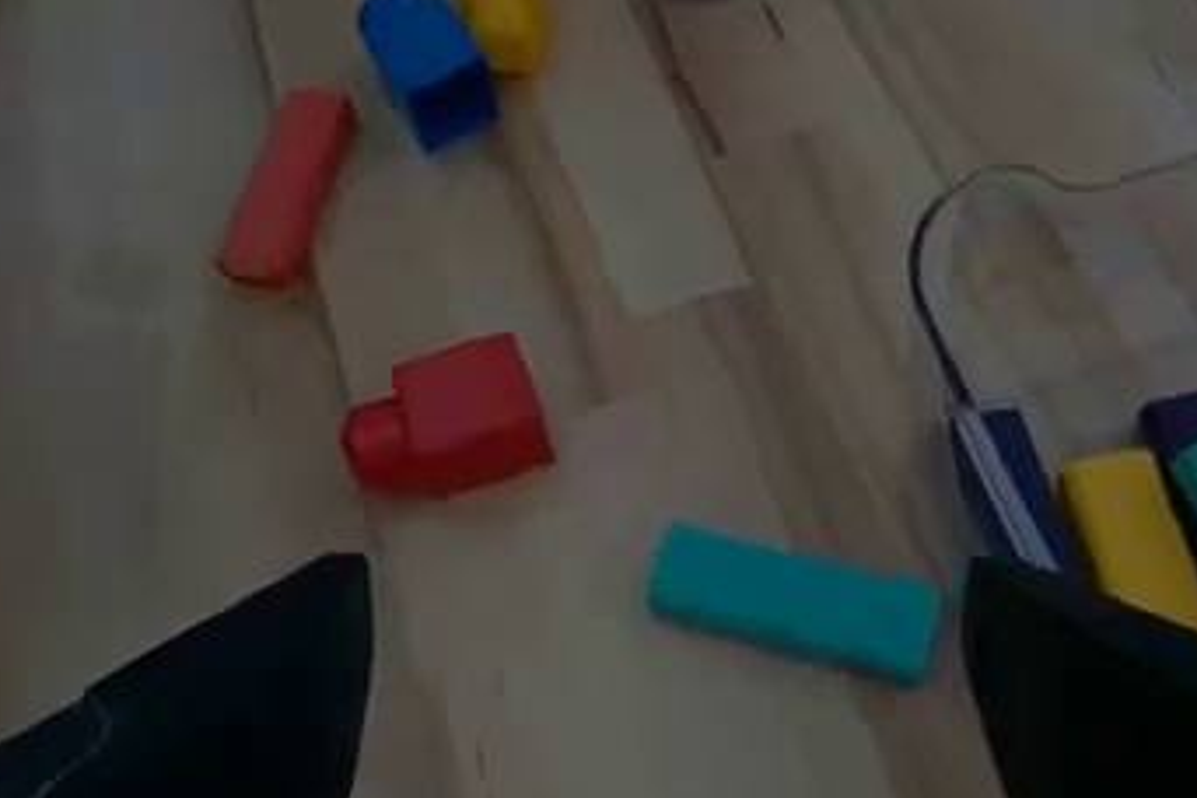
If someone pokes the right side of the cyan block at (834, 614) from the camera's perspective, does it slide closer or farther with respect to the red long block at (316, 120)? closer
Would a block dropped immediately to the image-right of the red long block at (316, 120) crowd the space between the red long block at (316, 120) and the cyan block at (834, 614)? yes
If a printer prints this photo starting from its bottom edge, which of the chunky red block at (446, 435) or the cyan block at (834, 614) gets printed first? the cyan block
